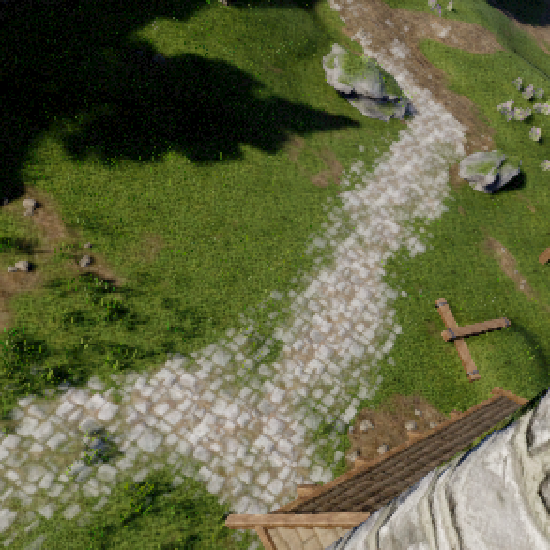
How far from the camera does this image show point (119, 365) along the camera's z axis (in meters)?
14.3

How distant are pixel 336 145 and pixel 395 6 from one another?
12505 mm

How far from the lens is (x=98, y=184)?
57.3 feet

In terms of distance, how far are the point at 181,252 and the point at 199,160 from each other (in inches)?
151

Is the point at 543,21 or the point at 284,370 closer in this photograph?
the point at 284,370

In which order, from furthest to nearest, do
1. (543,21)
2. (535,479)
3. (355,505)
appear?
(543,21)
(355,505)
(535,479)

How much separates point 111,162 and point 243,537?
1091cm

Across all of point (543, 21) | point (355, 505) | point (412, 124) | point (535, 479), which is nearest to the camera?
point (535, 479)

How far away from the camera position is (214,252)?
681 inches

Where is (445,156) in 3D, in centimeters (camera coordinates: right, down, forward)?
(725, -492, 2463)

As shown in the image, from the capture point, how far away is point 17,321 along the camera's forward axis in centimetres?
1426

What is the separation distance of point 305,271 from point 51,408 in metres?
7.79

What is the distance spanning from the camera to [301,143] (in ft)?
70.9

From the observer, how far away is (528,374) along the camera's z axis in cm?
1785

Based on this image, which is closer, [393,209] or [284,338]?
[284,338]

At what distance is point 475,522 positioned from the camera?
8.55 feet

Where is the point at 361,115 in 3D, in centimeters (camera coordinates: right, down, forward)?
(361, -634, 2424)

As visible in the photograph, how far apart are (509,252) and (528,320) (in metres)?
3.02

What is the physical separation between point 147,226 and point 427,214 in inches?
397

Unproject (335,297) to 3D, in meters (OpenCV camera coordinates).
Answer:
(1.87, 0.70, 17.73)

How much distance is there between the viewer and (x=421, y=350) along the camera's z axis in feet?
57.6

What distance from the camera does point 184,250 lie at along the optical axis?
17001 millimetres

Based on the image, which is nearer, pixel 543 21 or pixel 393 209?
pixel 393 209
